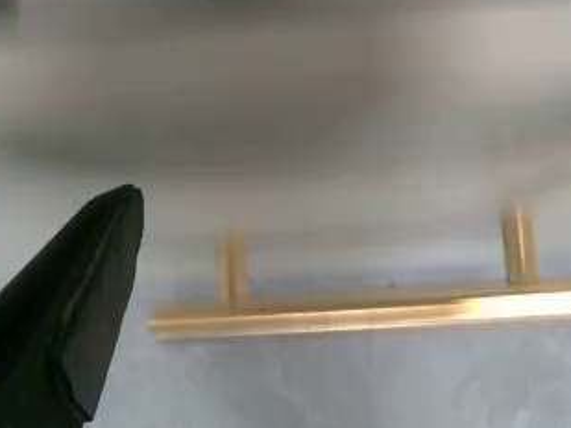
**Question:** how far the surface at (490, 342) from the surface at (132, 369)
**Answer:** distance from the surface at (490, 342) to the surface at (132, 369) is roughly 0.388 m

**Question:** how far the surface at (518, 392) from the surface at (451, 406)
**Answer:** distance from the surface at (518, 392) to the surface at (451, 406) is roughly 0.070 m

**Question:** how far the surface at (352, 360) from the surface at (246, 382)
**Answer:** distance from the surface at (352, 360) to the surface at (246, 382) is roughly 0.116 m

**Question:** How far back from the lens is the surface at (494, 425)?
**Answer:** Along the camera's viewing axis, the surface at (494, 425) is 0.595 m out.

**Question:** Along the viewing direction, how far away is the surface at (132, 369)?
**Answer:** The distance from the camera to the surface at (132, 369) is 0.670 m.

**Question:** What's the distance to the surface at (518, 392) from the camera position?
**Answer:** The camera depth at the surface at (518, 392) is 0.596 m.

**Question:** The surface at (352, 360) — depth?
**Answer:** The surface at (352, 360) lies at roughly 0.631 m from the camera.

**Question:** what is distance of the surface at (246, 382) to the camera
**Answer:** The distance from the camera to the surface at (246, 382) is 0.647 m.

